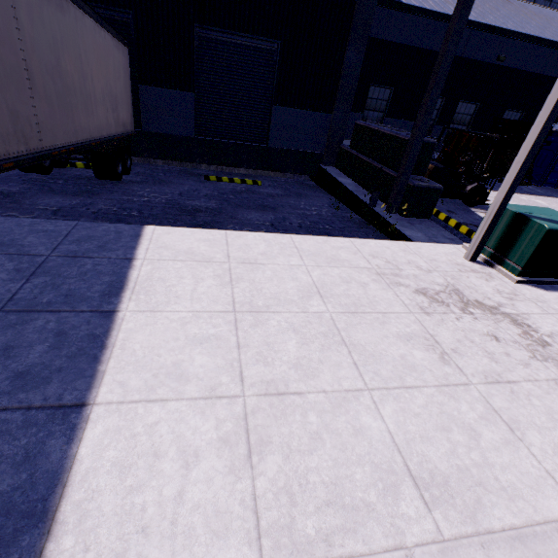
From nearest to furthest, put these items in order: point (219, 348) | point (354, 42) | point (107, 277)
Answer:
point (219, 348), point (107, 277), point (354, 42)

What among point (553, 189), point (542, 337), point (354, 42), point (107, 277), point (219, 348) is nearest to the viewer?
point (219, 348)

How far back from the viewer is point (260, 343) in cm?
342

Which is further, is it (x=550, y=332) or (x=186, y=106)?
(x=186, y=106)

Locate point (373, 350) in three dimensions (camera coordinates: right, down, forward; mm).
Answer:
(1105, 842, 3612)

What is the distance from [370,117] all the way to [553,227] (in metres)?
16.6

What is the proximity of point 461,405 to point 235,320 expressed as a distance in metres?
2.54

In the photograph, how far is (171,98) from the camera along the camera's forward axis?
11.8 m

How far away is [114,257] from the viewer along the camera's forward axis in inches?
178

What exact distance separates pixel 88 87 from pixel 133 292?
6.22 meters

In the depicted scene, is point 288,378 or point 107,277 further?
point 107,277

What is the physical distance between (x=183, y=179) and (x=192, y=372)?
1021cm

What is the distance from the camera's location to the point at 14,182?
852 centimetres

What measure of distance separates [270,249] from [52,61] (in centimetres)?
506

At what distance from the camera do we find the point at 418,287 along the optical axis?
510cm

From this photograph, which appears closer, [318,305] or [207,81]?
[318,305]

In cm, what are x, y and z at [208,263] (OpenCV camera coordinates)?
(-108, -22, 474)

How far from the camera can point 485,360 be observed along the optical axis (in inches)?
148

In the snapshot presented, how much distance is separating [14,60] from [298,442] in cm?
620

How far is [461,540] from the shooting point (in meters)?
2.06

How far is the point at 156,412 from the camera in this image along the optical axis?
2532 mm

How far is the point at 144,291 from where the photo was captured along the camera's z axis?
12.9ft

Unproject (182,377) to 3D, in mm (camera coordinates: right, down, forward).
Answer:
(-909, 934, 2872)
